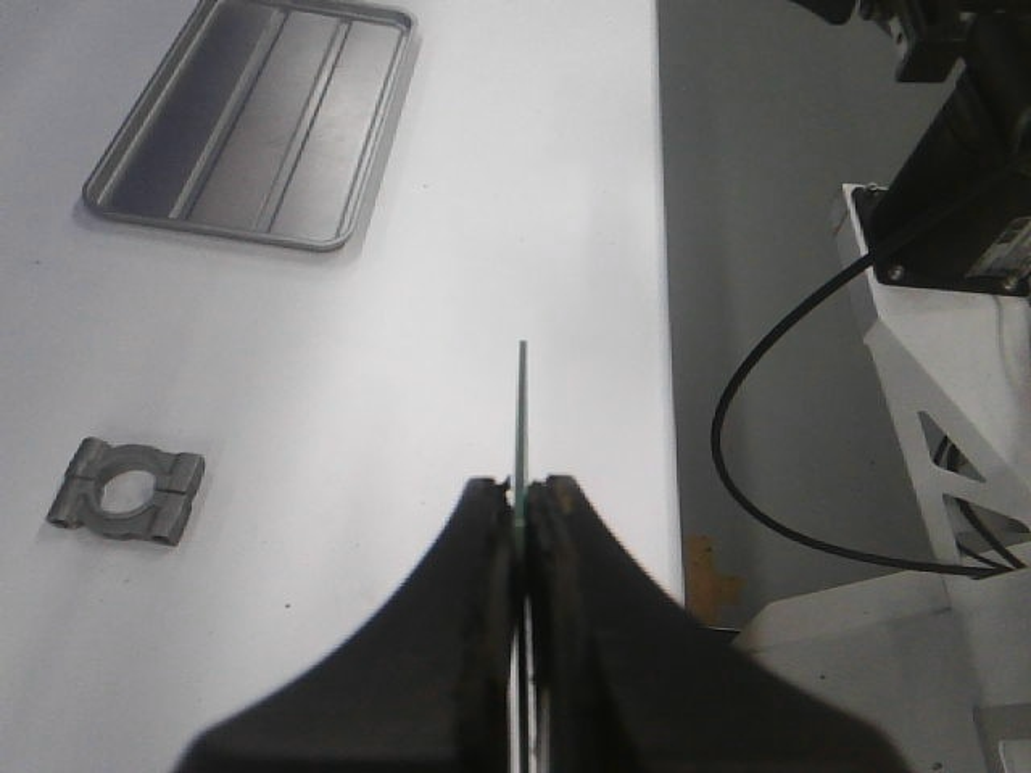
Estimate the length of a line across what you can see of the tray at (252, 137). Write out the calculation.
True span ~ 14.6 cm
Edges: (140, 97), (388, 135)
Span in the image = sqrt((388 - 140)**2 + (135 - 97)**2) = 251 px
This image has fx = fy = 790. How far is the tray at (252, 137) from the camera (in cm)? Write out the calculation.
Distance from the camera = focal length * true span / span in the image = 790 * 14.6 / 251 = 46.0 cm
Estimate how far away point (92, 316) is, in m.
0.388
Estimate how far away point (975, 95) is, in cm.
38.9
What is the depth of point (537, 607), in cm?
10.4
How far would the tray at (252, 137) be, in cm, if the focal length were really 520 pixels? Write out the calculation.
Distance from the camera = focal length * true span / span in the image = 520 * 14.6 / 251 = 30.2 cm
